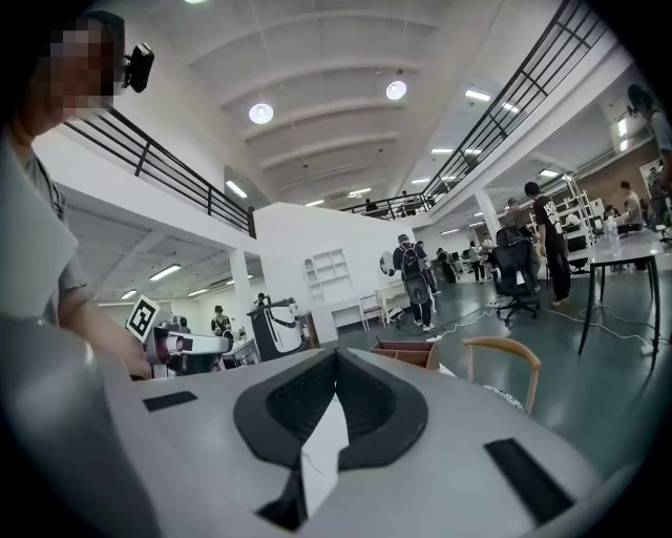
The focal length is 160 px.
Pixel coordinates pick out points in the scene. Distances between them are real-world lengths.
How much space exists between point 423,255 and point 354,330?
200.5 centimetres

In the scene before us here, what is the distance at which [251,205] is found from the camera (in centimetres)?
598.5

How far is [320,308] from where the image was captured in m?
2.989

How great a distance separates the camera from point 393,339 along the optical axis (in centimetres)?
223.1

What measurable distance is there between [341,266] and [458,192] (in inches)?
142.11

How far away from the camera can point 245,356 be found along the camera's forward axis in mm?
2179

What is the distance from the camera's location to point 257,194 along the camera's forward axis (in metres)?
5.084

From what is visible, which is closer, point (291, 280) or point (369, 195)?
point (291, 280)

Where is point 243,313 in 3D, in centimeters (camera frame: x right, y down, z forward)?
(-179.5, 81.1, 266.1)

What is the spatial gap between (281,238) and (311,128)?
3.823m

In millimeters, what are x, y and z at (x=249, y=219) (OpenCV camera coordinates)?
(-2355, -1360, 3752)

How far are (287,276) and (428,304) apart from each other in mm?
2933

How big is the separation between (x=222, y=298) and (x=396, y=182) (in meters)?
9.273

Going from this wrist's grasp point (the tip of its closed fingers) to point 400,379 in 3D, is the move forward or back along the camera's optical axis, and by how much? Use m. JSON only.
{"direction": "back", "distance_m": 0.025}

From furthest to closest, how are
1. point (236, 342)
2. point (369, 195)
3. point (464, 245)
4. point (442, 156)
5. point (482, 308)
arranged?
point (369, 195) → point (464, 245) → point (442, 156) → point (236, 342) → point (482, 308)

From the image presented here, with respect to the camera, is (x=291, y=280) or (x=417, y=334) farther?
(x=291, y=280)

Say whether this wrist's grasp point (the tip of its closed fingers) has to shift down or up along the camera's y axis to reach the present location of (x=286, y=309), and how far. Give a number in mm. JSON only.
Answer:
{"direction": "down", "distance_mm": 582}

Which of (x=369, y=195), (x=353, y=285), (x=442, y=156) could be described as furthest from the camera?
(x=369, y=195)

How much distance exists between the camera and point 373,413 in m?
0.081

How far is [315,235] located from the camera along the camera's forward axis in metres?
3.590

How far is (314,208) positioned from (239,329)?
16.564ft

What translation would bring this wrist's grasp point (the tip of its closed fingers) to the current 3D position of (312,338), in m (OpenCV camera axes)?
(-0.506, 1.287, 2.831)

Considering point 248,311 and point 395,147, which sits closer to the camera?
point 248,311

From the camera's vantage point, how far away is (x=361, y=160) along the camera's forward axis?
5834 millimetres

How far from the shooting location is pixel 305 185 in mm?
6542

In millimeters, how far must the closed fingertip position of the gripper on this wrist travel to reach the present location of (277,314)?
2500

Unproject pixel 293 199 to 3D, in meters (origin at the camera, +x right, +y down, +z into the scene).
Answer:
(-2.208, -3.500, 7.210)
